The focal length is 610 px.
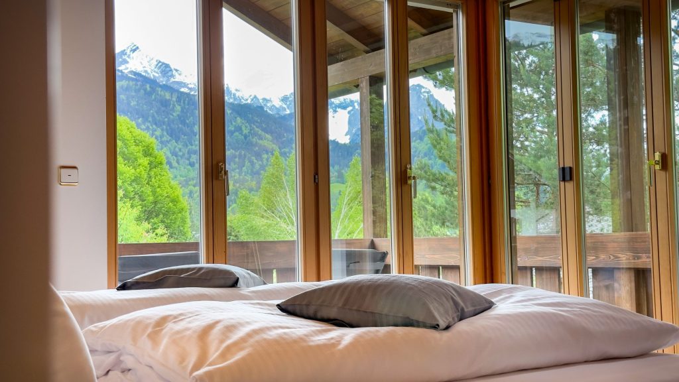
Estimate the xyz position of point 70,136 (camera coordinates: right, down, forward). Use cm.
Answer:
(-119, -24, 270)

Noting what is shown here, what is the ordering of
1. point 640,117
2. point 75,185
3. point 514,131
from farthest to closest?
point 514,131 → point 640,117 → point 75,185

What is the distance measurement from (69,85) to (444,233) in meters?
2.39

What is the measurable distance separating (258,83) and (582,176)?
1.96 m

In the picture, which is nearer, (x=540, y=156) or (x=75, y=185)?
(x=75, y=185)

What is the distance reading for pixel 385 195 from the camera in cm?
377

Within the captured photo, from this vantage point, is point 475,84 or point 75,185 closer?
point 75,185

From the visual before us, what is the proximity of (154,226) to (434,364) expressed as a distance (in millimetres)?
2154

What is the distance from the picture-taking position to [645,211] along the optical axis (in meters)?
3.26

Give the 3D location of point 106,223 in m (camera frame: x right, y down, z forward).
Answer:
(-1.07, 0.15, 2.80)

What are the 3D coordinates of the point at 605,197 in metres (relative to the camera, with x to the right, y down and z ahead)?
(1.51, 0.04, 3.45)

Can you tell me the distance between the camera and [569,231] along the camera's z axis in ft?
11.8

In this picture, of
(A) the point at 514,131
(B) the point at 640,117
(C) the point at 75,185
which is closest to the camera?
(C) the point at 75,185

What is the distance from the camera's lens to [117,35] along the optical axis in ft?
9.55

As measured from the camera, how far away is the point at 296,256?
346 cm

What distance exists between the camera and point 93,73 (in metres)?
2.78

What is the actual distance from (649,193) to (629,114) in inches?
17.8

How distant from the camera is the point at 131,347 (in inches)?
45.3

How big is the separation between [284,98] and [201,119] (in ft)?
1.74

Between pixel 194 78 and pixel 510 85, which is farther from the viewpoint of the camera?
pixel 510 85

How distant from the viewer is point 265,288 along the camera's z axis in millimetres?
2160

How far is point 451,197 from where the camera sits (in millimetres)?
4004

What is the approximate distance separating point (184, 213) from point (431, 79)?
186cm
